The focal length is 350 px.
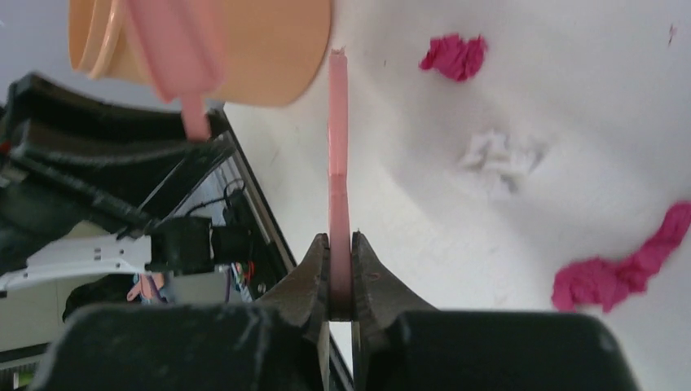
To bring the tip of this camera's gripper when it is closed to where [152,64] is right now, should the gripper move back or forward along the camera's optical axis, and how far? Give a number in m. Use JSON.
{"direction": "forward", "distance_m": 0.054}

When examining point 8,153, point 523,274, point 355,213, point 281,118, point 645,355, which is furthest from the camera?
point 281,118

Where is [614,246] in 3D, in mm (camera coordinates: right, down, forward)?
(180, 32, 233)

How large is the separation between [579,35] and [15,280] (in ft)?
1.960

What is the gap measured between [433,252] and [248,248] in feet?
1.080

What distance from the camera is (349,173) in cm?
42.3

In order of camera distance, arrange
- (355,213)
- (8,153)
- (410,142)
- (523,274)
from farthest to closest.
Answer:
(355,213) → (410,142) → (523,274) → (8,153)

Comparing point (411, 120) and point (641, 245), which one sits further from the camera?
point (411, 120)

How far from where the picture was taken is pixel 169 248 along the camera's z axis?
0.470 m

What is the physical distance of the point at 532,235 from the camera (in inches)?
10.62

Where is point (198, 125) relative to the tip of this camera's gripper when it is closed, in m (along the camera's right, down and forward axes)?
(-0.103, -0.069, 0.098)

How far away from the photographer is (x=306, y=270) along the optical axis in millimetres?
99

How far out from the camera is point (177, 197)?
264 mm

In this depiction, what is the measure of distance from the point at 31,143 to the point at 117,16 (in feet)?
0.562

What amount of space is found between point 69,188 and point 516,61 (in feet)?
1.086

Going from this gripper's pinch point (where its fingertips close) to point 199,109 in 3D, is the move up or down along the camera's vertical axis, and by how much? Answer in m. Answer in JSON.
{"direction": "up", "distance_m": 0.079}

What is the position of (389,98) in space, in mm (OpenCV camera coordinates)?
(47, -107, 375)

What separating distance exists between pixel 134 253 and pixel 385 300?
0.473m

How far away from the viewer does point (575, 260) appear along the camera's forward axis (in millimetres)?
248

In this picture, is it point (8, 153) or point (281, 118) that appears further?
point (281, 118)

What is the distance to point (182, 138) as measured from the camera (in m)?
0.265

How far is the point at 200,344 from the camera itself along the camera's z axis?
0.106ft

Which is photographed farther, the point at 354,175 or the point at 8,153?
the point at 354,175

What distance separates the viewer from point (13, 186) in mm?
197

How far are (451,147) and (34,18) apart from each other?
595 millimetres

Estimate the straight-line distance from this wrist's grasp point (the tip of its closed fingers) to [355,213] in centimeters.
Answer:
25.7

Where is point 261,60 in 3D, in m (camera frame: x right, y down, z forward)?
(-0.099, -0.161, 0.410)
